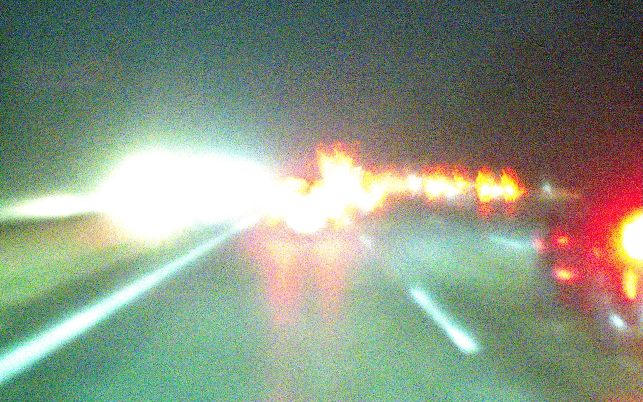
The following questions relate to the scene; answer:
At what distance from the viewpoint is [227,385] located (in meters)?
8.88

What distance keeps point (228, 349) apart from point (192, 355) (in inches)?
23.5

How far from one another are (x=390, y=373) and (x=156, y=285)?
8567mm

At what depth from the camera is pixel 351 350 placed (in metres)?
10.7

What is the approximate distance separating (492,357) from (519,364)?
64cm

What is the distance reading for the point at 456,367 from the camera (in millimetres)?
9803

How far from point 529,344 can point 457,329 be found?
1.08 m

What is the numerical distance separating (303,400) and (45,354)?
125 inches

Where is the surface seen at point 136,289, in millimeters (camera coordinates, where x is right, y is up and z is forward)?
(-2546, -1284, 15947)

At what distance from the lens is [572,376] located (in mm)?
9448

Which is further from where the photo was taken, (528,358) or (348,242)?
(348,242)

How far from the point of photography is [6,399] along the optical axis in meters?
8.11

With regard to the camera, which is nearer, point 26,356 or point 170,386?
point 170,386

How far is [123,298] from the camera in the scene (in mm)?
15208

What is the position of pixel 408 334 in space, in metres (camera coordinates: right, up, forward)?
(0.91, -1.40, 11.78)

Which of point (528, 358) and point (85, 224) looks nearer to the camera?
point (528, 358)

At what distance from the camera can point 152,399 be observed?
320 inches

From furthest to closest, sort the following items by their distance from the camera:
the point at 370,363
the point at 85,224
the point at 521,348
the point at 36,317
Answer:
the point at 85,224 > the point at 36,317 > the point at 521,348 > the point at 370,363

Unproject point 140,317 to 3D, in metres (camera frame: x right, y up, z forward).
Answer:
(-2.00, -1.34, 12.86)

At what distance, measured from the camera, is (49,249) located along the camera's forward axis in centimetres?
1636

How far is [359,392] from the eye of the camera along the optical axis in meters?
8.58

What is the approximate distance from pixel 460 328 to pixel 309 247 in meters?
16.7

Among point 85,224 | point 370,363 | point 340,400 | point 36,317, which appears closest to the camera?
point 340,400
